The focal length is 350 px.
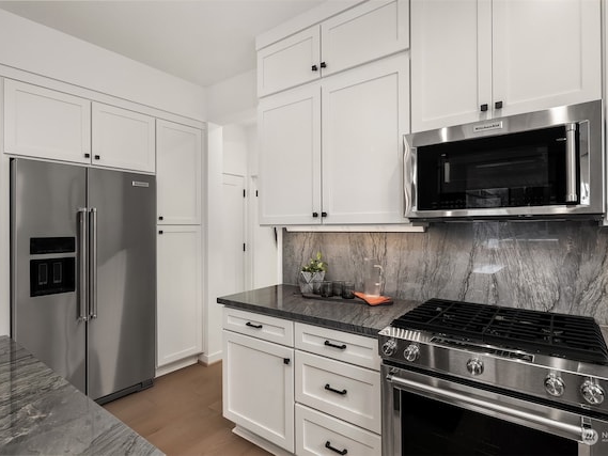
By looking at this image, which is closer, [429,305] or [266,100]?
[429,305]

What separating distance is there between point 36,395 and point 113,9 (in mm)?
2377

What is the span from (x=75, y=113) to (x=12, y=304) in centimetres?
142

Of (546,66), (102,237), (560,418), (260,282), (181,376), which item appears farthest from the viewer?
(260,282)

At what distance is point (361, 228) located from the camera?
85.5 inches

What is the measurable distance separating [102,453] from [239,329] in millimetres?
1506

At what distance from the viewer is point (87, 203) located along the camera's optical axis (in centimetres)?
269

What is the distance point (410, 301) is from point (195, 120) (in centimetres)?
270

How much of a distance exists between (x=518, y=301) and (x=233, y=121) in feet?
9.30

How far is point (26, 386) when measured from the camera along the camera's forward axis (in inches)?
41.2

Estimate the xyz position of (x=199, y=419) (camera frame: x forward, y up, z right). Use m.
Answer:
(2.59, -1.40, -0.76)

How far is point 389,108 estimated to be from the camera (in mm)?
1887

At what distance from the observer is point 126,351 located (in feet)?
9.56

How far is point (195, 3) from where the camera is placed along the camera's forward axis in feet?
7.35

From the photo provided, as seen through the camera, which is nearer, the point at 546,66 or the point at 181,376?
the point at 546,66

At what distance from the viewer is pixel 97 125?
281 centimetres

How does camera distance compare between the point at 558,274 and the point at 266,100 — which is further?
the point at 266,100

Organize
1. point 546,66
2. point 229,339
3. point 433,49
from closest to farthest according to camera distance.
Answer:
point 546,66
point 433,49
point 229,339

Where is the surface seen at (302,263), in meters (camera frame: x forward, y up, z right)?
(2.69, -0.27, 0.00)

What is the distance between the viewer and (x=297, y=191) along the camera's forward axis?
2.32 meters

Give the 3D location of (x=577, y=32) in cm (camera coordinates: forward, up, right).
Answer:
(137, 80, 112)

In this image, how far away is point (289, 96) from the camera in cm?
235

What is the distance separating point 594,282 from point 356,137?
1390mm
